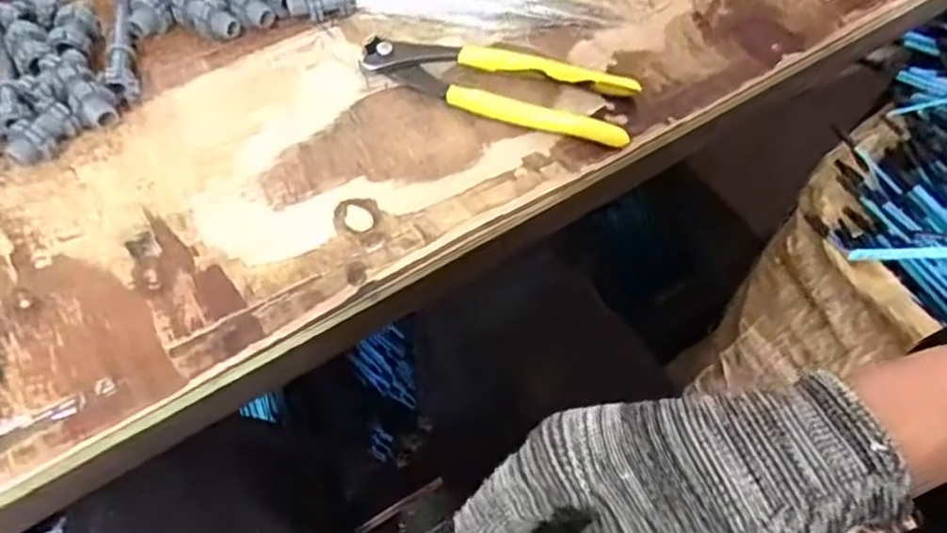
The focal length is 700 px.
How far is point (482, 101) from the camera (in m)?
0.409
